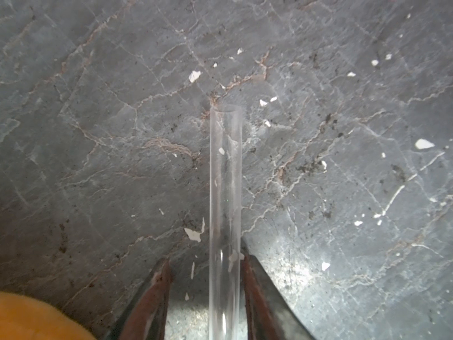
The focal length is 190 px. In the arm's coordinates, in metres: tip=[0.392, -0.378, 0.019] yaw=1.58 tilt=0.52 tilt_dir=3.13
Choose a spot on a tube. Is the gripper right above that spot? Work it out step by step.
Tube: pixel (226, 115)
Spot straight below the gripper: (206, 268)
Offset right in the picture ~ 0.011 m
Offset up in the picture ~ 0.073 m
Picture right, in the arm's axes = (cos(yaw), sin(yaw)) = (cos(1.58), sin(1.58)) = (-0.009, 1.000)
Picture up, in the arm's axes = (-sin(yaw), cos(yaw)) = (-1.000, -0.009)
Move = offset right * picture right + offset up * picture up = 0.011 * (-0.009, 1.000) + 0.073 * (-1.000, -0.009) = (-0.073, 0.010) m
Target = tip + move = (0.392, -0.378) + (-0.073, 0.010) = (0.319, -0.368) m
Length of the move = sqrt((-0.073)**2 + 0.010**2) = 0.074 m
Lined up (within 0.02 m)? 0.074 >= 0.02, so no
